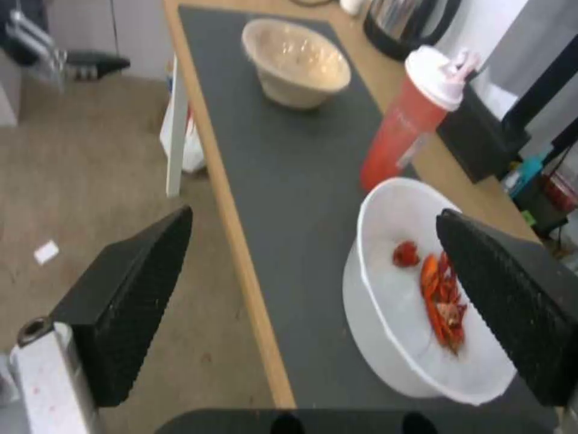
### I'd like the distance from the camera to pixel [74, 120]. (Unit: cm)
130.4

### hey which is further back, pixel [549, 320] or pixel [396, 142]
pixel [396, 142]

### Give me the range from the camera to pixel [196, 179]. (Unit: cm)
135.9

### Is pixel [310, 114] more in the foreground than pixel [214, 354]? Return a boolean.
true

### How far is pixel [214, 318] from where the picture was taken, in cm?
110.8

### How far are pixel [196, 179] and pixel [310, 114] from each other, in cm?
90.6

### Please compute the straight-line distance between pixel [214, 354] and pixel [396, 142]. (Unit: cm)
87.1

